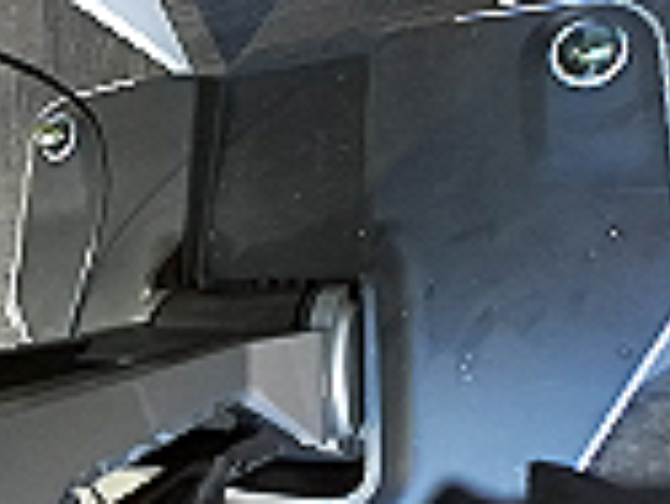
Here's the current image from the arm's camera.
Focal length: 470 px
> Give the depth of the surface at column 458, row 281 relative to the camera. I need it in centimeters.
40.3 cm.
> So how far away from us is the surface at column 302, row 265 in this picture? I need it in centimeters.
46.8 cm.
> Estimate, in the real 3D scene, the distance from the surface at column 474, row 329 to the surface at column 656, row 45. I need it in centimeters.
27.2 cm.
> Hey, which is nearer the camera, the surface at column 297, row 77 or the surface at column 399, row 238?
The surface at column 399, row 238.
